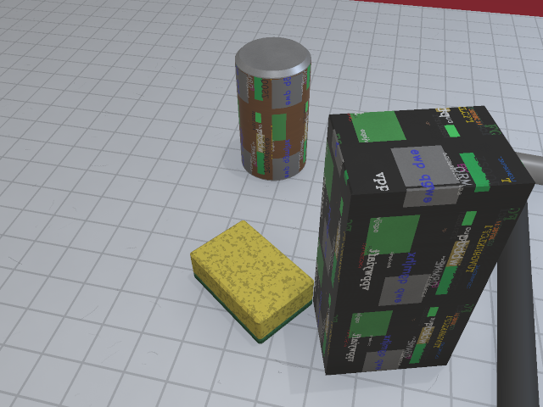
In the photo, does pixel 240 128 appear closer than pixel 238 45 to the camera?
Yes

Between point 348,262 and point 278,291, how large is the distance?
0.377 feet

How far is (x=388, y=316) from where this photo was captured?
1.015 feet

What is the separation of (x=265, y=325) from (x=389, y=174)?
0.554 feet

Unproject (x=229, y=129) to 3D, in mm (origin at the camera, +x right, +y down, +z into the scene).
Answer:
(-46, -82, 562)

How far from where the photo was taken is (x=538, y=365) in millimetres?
363

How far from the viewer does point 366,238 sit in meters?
0.255

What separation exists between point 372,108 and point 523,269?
26.4 cm

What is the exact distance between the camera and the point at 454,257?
272 mm

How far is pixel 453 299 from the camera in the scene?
302 mm

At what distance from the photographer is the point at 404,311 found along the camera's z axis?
30.7 centimetres

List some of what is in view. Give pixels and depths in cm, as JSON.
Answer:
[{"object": "sponge", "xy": [252, 280], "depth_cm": 37.9}, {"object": "box", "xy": [410, 232], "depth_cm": 25.5}]

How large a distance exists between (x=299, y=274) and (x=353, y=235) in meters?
0.137

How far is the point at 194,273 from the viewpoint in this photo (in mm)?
416

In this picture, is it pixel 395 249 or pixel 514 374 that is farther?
pixel 514 374

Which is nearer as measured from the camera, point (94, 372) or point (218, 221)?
point (94, 372)

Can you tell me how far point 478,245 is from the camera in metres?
0.267

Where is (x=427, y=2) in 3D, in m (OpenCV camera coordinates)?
(0.776, -1.000, 2.535)
